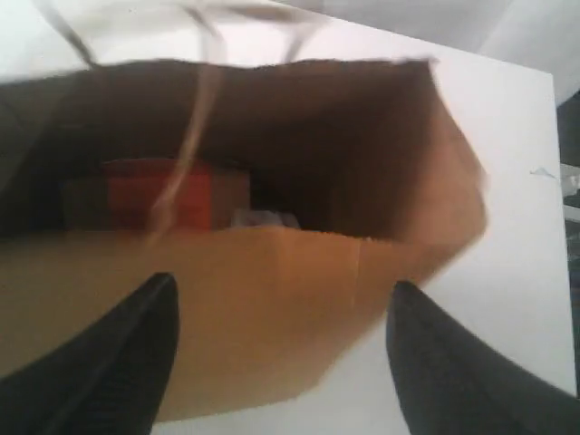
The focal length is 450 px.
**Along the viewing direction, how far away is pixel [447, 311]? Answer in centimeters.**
Around 43.4 cm.

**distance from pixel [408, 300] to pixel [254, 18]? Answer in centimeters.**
Around 52.1 cm.

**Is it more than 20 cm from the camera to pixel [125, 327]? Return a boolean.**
False

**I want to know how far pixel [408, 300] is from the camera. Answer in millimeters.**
Around 108 mm.

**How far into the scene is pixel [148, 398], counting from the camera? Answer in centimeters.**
Around 9.7 cm.

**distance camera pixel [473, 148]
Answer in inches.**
Around 20.3 in.

